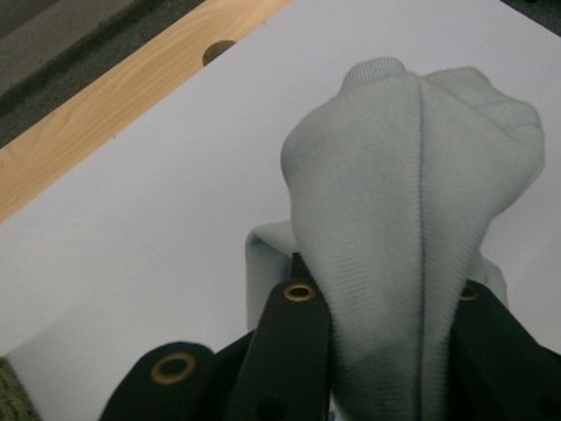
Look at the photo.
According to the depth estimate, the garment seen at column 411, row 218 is 8 centimetres from the camera.
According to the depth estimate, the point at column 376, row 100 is 8 centimetres from the camera.
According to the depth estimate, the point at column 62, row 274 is 35 centimetres from the camera.
